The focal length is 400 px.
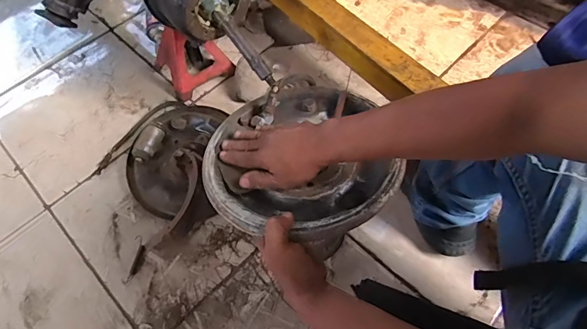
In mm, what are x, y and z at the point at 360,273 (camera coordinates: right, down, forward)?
(130, 212, 769)

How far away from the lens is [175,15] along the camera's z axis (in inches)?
28.48

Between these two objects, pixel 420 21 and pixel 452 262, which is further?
pixel 420 21

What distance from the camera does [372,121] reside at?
16.99 inches

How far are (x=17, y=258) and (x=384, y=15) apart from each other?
1088mm

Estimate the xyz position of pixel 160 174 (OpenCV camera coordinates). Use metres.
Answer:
(-0.292, 0.022, 0.870)

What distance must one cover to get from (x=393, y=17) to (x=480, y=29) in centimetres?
23.6

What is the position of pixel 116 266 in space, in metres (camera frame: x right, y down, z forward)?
(-0.360, 0.208, 0.806)

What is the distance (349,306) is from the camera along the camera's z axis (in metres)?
0.417

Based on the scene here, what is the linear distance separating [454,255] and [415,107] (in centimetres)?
44.5

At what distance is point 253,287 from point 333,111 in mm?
382

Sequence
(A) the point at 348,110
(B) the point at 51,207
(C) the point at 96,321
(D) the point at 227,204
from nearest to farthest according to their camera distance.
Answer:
(D) the point at 227,204
(A) the point at 348,110
(C) the point at 96,321
(B) the point at 51,207

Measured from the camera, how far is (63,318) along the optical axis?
754 mm

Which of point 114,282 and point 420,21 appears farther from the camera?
point 420,21

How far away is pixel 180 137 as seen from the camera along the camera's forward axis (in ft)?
2.916

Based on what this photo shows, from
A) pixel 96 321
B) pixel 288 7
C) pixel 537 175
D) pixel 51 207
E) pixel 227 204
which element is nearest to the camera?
pixel 537 175

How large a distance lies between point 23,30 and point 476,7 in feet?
4.355

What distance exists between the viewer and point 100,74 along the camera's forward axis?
3.534 ft

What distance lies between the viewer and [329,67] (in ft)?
3.434

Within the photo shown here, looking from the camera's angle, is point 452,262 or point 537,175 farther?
point 452,262

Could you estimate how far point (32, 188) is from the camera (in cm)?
91.1

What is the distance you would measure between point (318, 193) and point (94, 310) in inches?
21.10

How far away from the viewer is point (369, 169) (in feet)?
1.723
